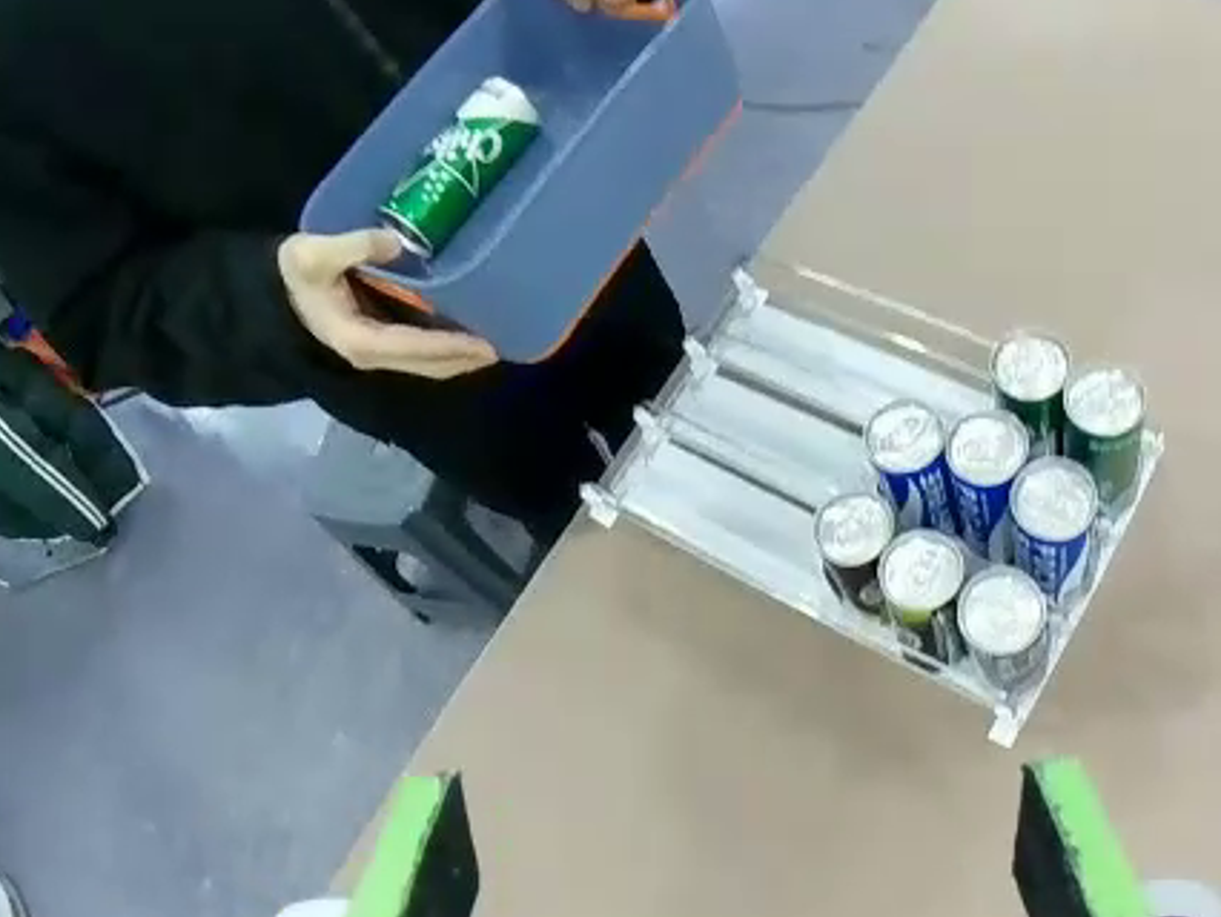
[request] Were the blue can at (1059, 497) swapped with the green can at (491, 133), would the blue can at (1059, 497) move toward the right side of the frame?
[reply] no
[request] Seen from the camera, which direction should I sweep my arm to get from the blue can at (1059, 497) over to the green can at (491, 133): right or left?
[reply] left
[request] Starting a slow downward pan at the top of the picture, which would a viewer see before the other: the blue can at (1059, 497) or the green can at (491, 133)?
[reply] the green can
